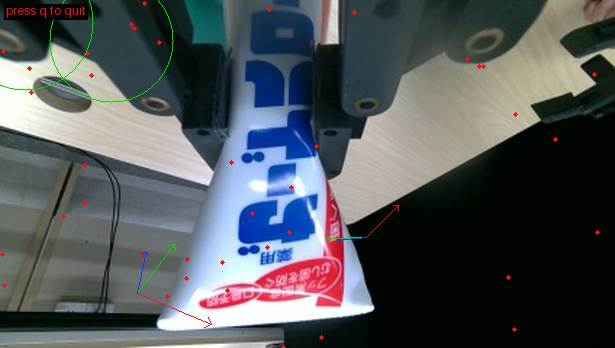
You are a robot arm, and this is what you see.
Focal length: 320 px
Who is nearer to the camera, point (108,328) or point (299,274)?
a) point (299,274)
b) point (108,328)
a)

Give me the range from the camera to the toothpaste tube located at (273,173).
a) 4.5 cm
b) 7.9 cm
b)

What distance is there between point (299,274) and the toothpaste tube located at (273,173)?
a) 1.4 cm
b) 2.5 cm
b)

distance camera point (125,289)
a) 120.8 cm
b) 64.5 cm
a)

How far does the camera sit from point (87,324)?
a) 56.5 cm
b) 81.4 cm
b)

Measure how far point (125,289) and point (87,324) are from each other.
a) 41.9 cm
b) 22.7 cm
a)

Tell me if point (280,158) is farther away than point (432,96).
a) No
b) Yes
a)

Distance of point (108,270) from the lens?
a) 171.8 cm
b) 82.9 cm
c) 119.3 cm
c)

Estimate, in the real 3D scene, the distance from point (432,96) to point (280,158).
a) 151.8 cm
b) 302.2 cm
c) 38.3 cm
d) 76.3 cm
c)

